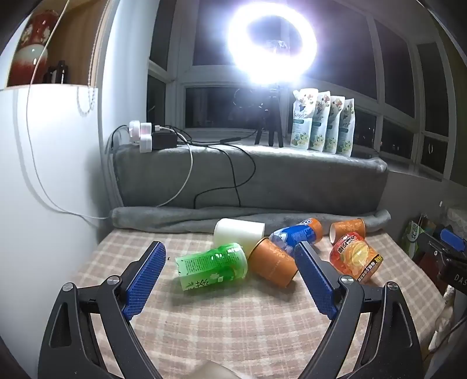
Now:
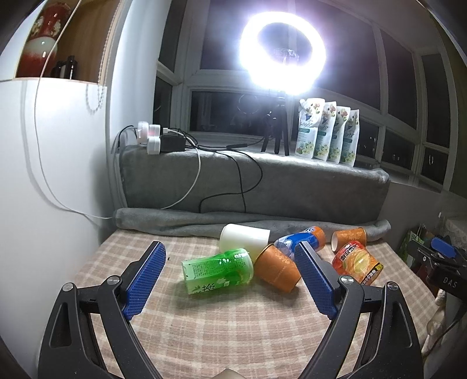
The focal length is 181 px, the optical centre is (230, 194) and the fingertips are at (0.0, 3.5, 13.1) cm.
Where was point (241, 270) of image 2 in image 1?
[235, 265]
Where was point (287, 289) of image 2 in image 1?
[283, 283]
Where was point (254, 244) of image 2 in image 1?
[248, 238]
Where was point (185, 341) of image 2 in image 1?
[180, 338]
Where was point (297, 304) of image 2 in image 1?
[294, 299]
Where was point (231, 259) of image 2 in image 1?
[224, 254]
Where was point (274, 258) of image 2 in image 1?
[268, 252]
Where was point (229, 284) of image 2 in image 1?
[223, 280]
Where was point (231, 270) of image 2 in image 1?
[225, 265]
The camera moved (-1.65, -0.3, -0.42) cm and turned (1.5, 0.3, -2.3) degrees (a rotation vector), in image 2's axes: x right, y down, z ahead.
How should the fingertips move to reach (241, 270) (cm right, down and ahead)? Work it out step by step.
Match in image 1: (235, 265)
Lens distortion: too large to triangulate
Depth ≈ 27.2 cm
Right of the camera ≈ 1.8 cm
Down from the camera ≈ 12.3 cm
Offset = (right, down, depth) − fingertips = (1.8, 12.3, 27.2) − (0.0, 3.5, 13.1) = (1.8, 8.8, 14.1) cm
Is that point where the fingertips would close? no
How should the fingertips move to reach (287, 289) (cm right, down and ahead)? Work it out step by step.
Match in image 1: (283, 283)
Lens distortion: too large to triangulate
Depth ≈ 26.3 cm
Right of the camera ≈ 9.7 cm
Down from the camera ≈ 16.2 cm
Offset = (right, down, depth) − fingertips = (9.7, 16.2, 26.3) − (0.0, 3.5, 13.1) = (9.7, 12.7, 13.2) cm
Is that point where the fingertips would close? no
